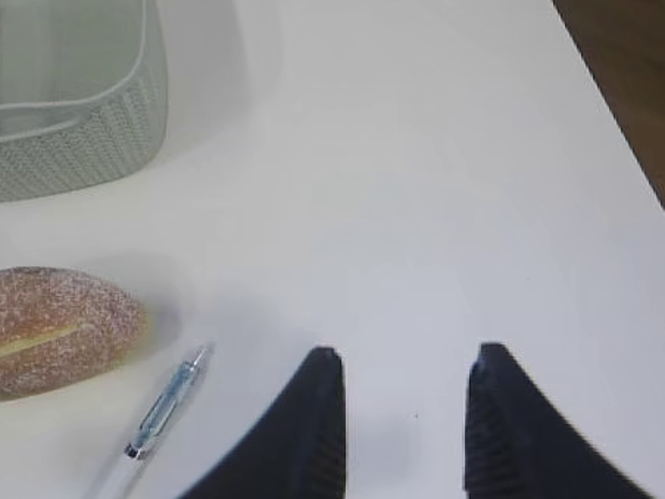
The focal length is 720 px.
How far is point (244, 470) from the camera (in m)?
0.081
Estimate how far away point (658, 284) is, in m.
0.437
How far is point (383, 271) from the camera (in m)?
0.431
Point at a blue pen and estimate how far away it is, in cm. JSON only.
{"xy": [130, 464], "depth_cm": 36.3}
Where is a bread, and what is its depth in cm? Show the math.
Location: (21, 331)
Endpoints: (40, 268), (40, 392)
Span in the image = 392 − 268 = 124 px
Actual span ≈ 6.0 cm
Depth = focal length × actual span / span in the image = 720 × 6.0 / 124 = 34.8 cm
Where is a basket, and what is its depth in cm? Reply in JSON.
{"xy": [50, 69], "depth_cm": 49.7}
